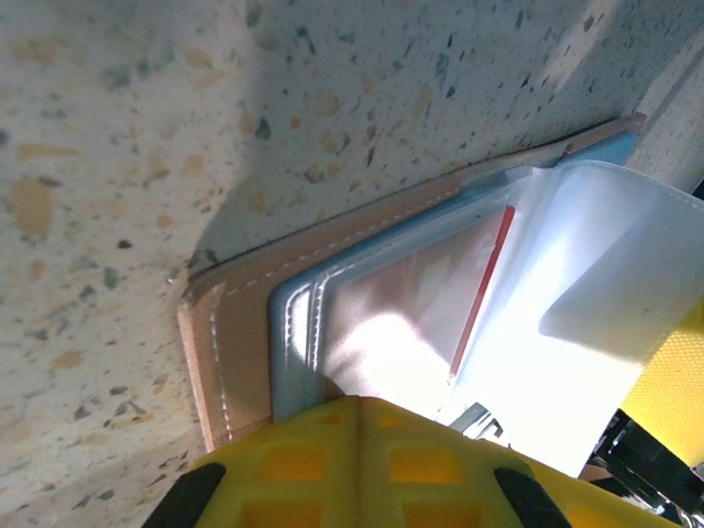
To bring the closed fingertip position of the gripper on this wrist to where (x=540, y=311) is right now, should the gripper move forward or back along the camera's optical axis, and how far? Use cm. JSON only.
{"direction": "forward", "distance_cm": 3.7}

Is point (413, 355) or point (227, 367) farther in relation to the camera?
point (413, 355)

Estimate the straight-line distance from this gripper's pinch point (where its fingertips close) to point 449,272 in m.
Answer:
0.038

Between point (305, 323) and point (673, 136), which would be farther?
point (673, 136)

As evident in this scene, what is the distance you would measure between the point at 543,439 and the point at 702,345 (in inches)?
2.29

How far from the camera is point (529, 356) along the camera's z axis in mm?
140

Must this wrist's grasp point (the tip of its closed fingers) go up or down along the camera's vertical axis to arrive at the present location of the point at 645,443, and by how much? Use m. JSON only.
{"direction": "down", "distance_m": 0.114}

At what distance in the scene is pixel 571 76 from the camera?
102 mm

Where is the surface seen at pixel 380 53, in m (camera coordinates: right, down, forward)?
(0.004, -0.028, 0.057)

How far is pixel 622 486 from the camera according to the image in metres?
0.359

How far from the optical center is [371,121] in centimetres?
6.3

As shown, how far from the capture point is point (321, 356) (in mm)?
77

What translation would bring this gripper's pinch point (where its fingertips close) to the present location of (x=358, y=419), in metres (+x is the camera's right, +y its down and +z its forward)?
(0.000, -0.006, -0.015)

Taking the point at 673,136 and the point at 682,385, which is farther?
the point at 673,136

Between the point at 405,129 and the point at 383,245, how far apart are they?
2.0cm

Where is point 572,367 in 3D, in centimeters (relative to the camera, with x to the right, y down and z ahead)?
(6.8, 3.2, 13.1)

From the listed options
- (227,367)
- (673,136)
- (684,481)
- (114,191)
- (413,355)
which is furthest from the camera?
(684,481)

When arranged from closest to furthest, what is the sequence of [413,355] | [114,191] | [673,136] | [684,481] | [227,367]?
[114,191]
[227,367]
[413,355]
[673,136]
[684,481]

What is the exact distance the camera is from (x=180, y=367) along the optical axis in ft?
0.206

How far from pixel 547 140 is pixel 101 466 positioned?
119mm

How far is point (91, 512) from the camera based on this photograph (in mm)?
66

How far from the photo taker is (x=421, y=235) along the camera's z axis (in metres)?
0.081

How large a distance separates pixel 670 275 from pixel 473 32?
0.266ft

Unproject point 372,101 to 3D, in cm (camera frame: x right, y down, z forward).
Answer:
(0.3, -2.3, 6.1)

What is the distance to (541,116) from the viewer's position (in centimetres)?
10.2

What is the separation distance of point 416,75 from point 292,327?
0.140 feet

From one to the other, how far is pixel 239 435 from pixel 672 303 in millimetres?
108
